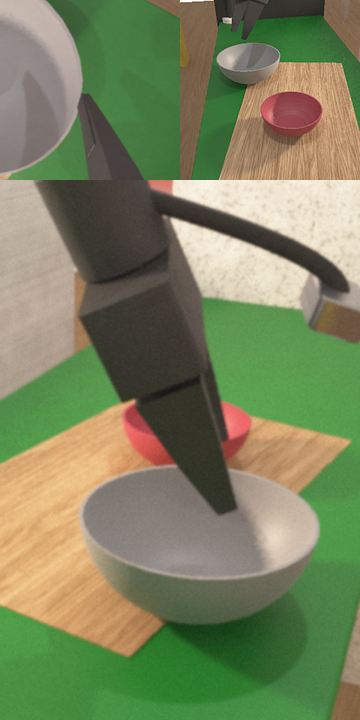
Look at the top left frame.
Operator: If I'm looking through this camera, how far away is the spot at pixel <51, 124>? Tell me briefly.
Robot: About 0.226 metres.
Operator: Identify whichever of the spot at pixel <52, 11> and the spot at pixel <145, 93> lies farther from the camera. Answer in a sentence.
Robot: The more distant is the spot at pixel <145, 93>.
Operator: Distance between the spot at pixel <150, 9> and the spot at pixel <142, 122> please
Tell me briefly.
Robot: Best guess: 0.139 metres.
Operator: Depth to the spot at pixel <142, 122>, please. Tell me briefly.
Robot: Somewhere near 0.308 metres.
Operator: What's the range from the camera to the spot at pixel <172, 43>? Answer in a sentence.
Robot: The depth is 0.277 metres.
